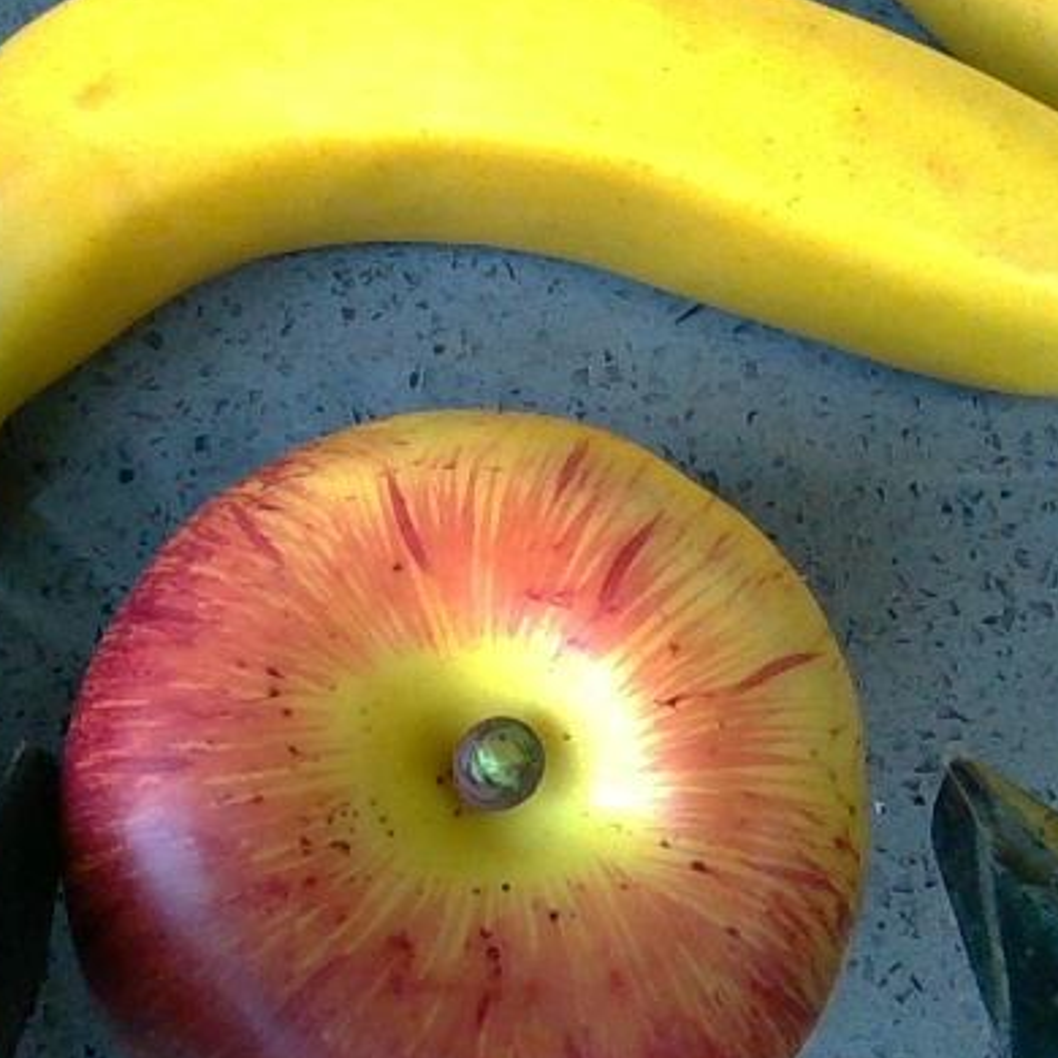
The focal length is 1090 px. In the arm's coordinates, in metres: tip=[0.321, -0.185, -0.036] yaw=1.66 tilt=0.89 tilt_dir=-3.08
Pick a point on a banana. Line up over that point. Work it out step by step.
Banana: at (668, 123)
Where the gripper would land: (485, 789)
Error right in the picture ≈ 0.024 m
Error up in the picture ≈ 0.082 m
Picture right, in the arm's axes = (cos(yaw), sin(yaw)) = (cos(1.66), sin(1.66)) = (-0.089, 0.996)
Picture up, in the arm's axes = (-sin(yaw), cos(yaw)) = (-0.996, -0.089)
Move = error right × picture right + error up × picture up = 0.024 × (-0.089, 0.996) + 0.082 × (-0.996, -0.089) = (-0.084, 0.017) m
New position = tip + move = (0.321, -0.185) + (-0.084, 0.017) = (0.237, -0.168) m
Length of the move = √((-0.084)² + 0.017²) = 0.086 m
Lined up already (within 0.02 m)? 0.086 ≥ 0.02, so no
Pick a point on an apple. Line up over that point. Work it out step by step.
Apple: at (462, 777)
Where the gripper would land: (485, 789)
Error right in the picture ≈ -0.004 m
Error up in the picture ≈ -0.002 m
Picture right, in the arm's axes = (cos(yaw), sin(yaw)) = (cos(1.66), sin(1.66)) = (-0.089, 0.996)
Picture up, in the arm's axes = (-sin(yaw), cos(yaw)) = (-0.996, -0.089)
Move = error right × picture right + error up × picture up = -0.004 × (-0.089, 0.996) + (-0.002) × (-0.996, -0.089) = (0.002, -0.004) m
New position = tip + move = (0.321, -0.185) + (0.002, -0.004) = (0.323, -0.189) m
Length of the move = √(0.002² + (-0.004)²) = 0.004 m
Lined up already (within 0.02 m)? 0.004 < 0.02, so yes
